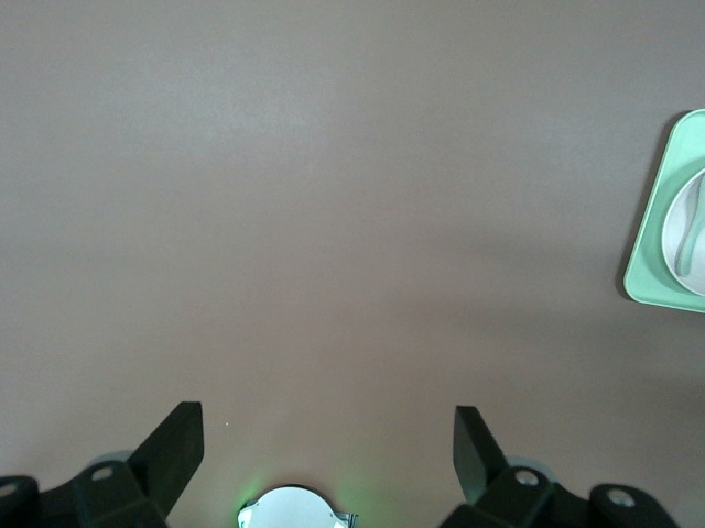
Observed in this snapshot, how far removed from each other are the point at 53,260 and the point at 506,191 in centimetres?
67.6

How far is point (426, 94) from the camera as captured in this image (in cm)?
56.5

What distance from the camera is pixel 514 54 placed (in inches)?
21.65

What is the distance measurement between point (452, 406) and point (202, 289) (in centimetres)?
42.5

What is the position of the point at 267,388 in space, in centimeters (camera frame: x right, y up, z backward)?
(-14.1, -19.0, -67.5)

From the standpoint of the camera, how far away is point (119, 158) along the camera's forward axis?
60.3 centimetres

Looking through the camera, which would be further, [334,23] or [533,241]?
[533,241]

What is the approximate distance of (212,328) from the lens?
0.656m

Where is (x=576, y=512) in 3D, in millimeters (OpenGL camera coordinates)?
(52, -57, -99)

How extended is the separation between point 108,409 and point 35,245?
11.18 inches

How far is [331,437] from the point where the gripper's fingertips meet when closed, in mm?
566

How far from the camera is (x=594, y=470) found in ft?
2.229

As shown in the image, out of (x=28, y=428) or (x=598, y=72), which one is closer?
(x=598, y=72)

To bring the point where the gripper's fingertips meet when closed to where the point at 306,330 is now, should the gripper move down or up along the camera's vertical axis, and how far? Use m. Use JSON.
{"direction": "down", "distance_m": 0.032}

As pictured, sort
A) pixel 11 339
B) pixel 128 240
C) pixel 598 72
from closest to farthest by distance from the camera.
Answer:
pixel 598 72 < pixel 128 240 < pixel 11 339

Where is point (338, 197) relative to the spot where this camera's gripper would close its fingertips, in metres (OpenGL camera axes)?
(-0.014, 0.163, -0.437)

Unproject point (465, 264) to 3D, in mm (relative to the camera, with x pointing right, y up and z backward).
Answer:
(158, 6, -615)

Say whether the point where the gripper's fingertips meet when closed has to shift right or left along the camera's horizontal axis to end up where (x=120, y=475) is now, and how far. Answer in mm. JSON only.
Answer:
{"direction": "left", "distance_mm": 48}

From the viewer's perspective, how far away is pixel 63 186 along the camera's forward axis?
61.6 cm

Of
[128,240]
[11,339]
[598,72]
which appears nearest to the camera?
[598,72]

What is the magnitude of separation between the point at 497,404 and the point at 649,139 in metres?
0.432

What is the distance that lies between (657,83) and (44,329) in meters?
0.954

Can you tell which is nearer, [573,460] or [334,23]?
[334,23]

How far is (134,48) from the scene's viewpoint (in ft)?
1.867

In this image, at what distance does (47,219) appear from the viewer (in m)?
0.629

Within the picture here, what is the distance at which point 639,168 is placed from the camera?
1.885 feet

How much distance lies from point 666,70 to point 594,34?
106mm
